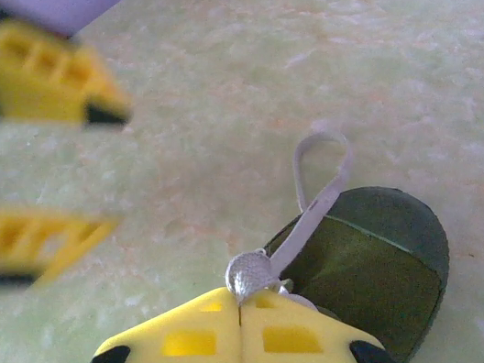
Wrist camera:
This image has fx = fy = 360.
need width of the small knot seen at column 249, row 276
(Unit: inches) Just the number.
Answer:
0.5
